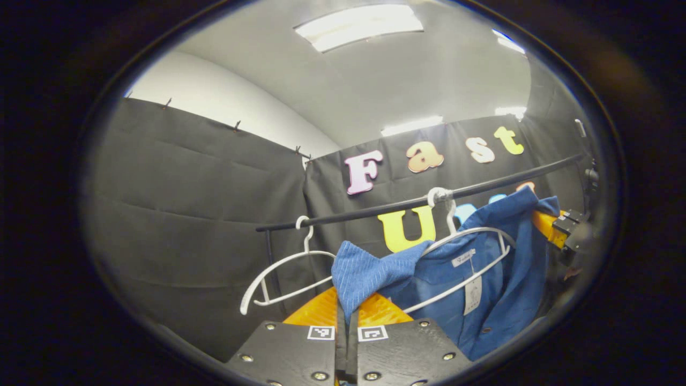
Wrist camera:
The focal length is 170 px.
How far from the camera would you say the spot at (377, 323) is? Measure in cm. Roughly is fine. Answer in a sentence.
The range from the camera to the spot at (377, 323) is 7cm.
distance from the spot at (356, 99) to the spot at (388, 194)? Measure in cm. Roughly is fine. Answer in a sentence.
distance from the spot at (356, 99) to the spot at (388, 194) is roughly 184cm
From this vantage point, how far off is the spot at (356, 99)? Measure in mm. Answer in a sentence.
The depth of the spot at (356, 99) is 2053mm.
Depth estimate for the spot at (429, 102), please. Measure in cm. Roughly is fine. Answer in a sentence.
The camera sees the spot at (429, 102) at a depth of 203cm.
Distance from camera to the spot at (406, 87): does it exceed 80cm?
Yes
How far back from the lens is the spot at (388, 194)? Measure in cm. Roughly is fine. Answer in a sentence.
The spot at (388, 194) is at a depth of 103cm.
